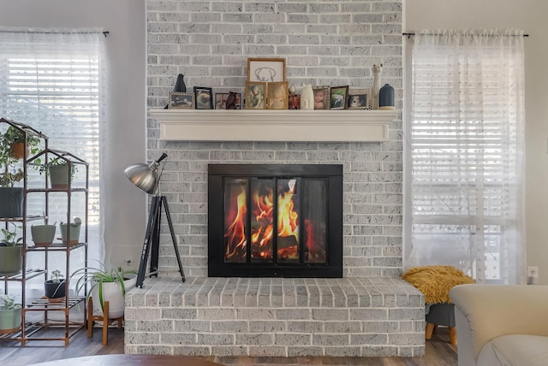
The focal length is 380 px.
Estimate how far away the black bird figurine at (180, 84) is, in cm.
267.8
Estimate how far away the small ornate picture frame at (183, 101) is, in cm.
267.0
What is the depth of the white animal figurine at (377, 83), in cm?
268.2
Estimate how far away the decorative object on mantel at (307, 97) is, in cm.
263.9
